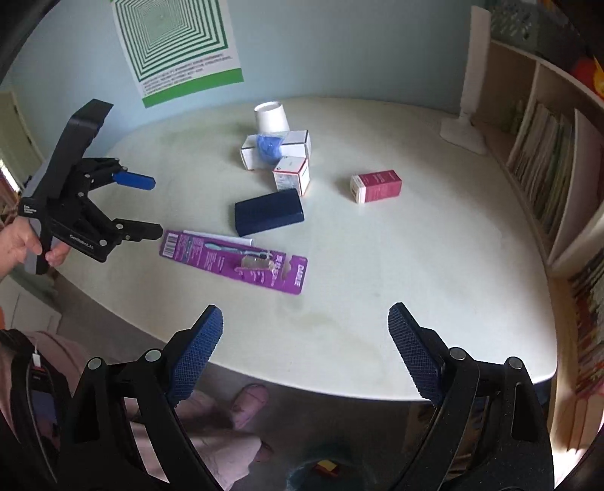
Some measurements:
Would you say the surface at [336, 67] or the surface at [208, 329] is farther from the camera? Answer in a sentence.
That's the surface at [336, 67].

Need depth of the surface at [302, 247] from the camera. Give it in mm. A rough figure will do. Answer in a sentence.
It's about 281 millimetres away.

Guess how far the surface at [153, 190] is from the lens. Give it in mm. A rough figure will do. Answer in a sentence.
It's roughly 402 millimetres from the lens.

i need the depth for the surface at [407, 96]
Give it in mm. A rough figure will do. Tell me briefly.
Around 501 millimetres.

